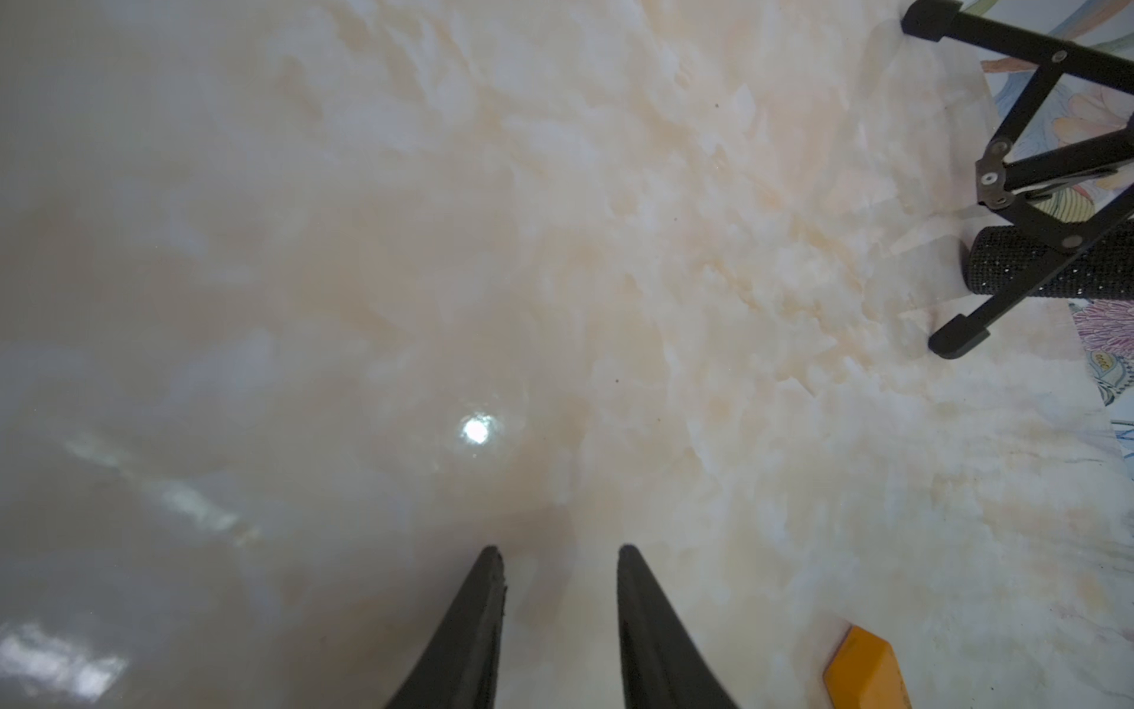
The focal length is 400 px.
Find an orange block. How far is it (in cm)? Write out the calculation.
Position in the image: (866, 669)
Edge pixels: (826, 667), (899, 667)
Span in the image = 899 - 826 = 73 px
True span ≈ 2.8 cm
Distance from the camera = focal length · true span / span in the image = 400 · 2.8 / 73 = 15.3 cm
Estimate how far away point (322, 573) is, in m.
0.081
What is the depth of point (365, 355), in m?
0.086
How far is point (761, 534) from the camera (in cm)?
14.5
